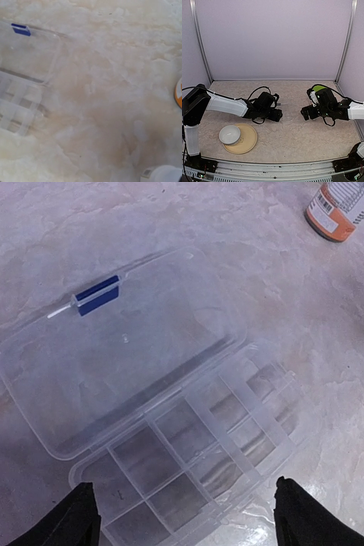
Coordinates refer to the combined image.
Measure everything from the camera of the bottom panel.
Determine how far the end effector tips are from the lid near (112,361). Roughly is fine. about 9 centimetres
